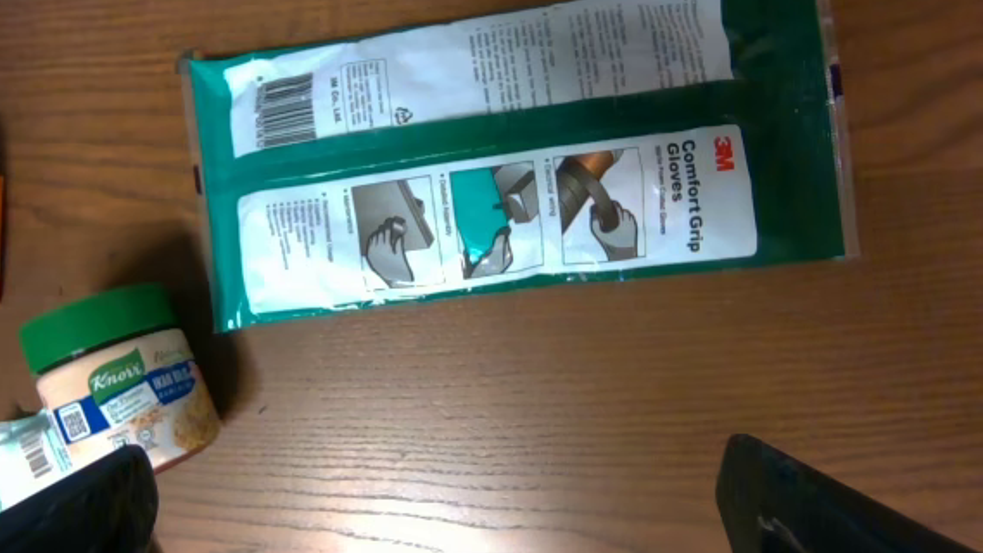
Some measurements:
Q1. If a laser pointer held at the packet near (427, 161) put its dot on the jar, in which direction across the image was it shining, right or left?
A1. Left.

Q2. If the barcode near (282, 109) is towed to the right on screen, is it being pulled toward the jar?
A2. No.

